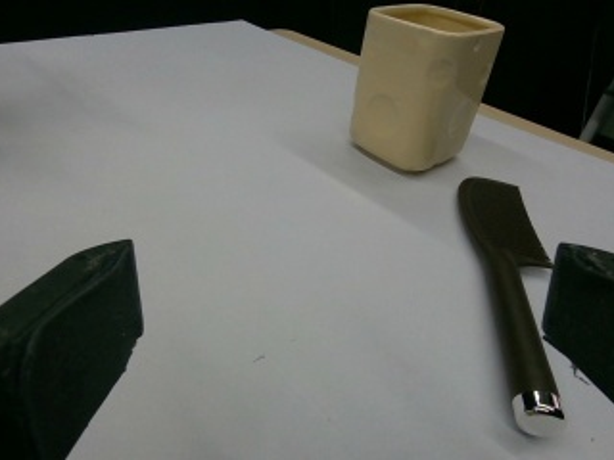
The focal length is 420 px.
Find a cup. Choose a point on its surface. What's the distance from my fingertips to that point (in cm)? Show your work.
Where the fingertips would meet: pixel (339, 253), depth ≈ 11.2 cm
Cup: pixel (430, 48), depth ≈ 27.3 cm
Forward = object depth - fingertip depth = 27.3 - 11.2 = 16.1 cm
Right of the fingertips ≈ 7.3 cm
Down from the fingertips ≈ -12.5 cm
Distance = √(forward² + right² + down²) = √(16.1² + 7.3² + (-12.5)²) = 21.7 cm
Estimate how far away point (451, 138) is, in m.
0.329
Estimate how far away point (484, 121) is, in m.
0.443
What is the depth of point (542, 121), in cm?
168.1
